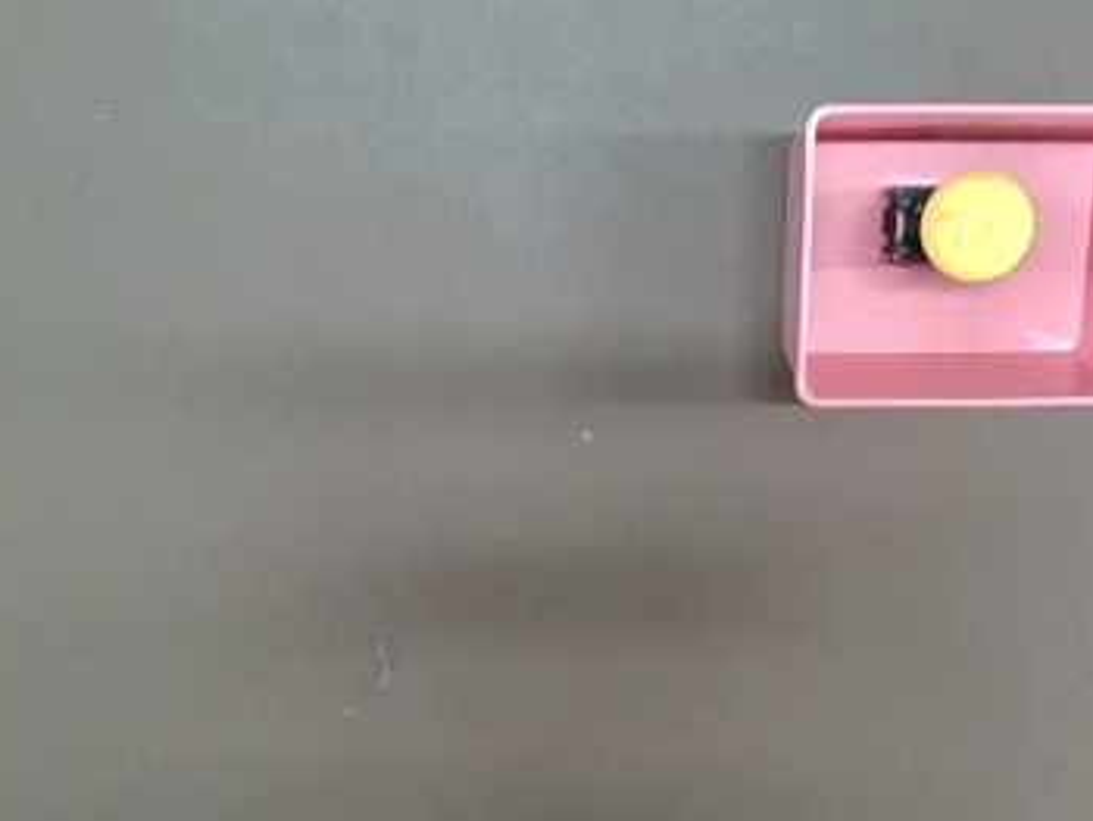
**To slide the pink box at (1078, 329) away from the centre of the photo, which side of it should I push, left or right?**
left

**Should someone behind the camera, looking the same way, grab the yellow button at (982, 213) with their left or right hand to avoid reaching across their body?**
right

